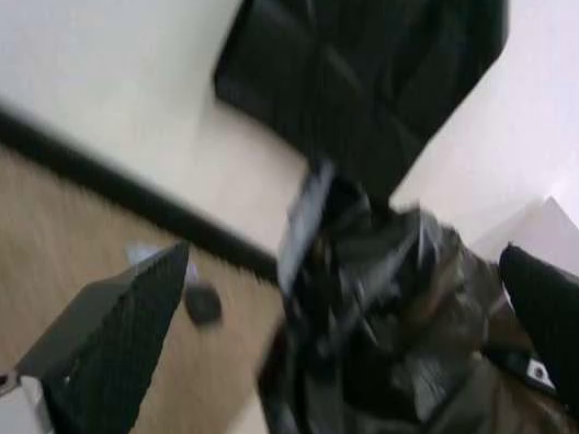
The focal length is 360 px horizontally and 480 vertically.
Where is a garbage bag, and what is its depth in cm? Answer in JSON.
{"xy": [354, 70], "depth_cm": 46.7}
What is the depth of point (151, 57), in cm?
43.8
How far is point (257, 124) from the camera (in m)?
0.49
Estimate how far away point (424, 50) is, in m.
0.47
